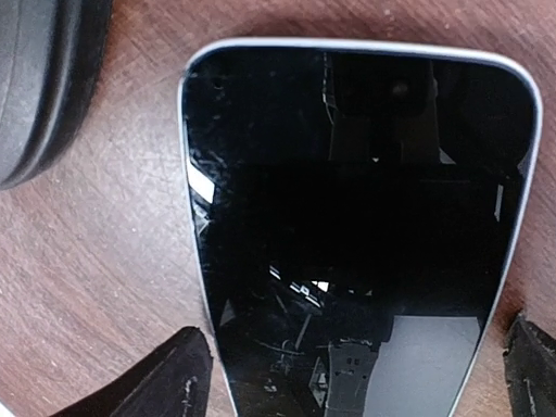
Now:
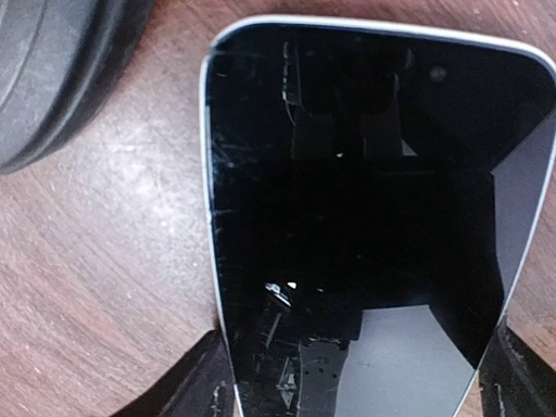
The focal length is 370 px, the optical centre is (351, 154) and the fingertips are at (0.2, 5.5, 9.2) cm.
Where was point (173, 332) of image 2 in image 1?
[154, 329]
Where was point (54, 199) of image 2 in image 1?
[52, 209]
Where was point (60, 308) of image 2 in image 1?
[65, 306]
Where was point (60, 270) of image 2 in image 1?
[62, 272]
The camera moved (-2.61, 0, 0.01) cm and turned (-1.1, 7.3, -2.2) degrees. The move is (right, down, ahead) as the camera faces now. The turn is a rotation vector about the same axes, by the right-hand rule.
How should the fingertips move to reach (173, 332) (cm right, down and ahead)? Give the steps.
Same point in image 1: (154, 329)
Lens distortion: too large to triangulate
Depth ~ 9.2 cm
Right of the camera ~ -5.3 cm
Down from the camera ~ 5.3 cm
From the fingertips = (right, down, depth) - fingertips = (-5.3, 5.3, 9.2) - (0.2, 5.5, 9.2) = (-5.5, -0.2, 0.0) cm
Between the fingers? no
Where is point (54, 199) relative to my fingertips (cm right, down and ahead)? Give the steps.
Same point in image 1: (52, 209)
Lens distortion: too large to triangulate
Depth ~ 7.6 cm
Right of the camera ~ -8.0 cm
Down from the camera ~ 1.2 cm
From the fingertips = (right, down, depth) - fingertips = (-8.0, 1.2, 7.6) - (0.2, 5.5, 9.2) = (-8.2, -4.3, -1.6) cm
Between the fingers? no
